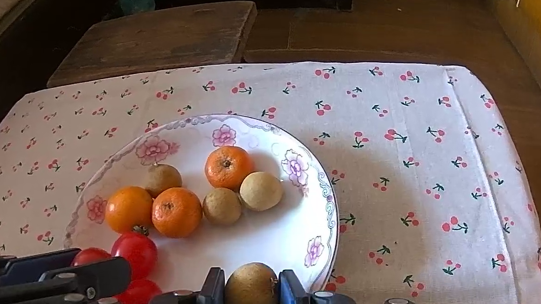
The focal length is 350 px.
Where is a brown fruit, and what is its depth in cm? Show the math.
Location: (222, 208)
Edge pixels: (202, 206), (240, 206)
Apparent size = 240 - 202 = 38 px
Actual size ≈ 2.5 cm
Depth = focal length × actual size / apparent size = 350 × 2.5 / 38 = 23.0 cm
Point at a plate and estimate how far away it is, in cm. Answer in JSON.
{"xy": [294, 235], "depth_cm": 21.8}
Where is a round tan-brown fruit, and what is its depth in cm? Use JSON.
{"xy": [250, 294], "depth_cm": 13.3}
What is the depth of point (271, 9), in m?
0.852
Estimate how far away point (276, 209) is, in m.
0.234
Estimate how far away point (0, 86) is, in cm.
42.2
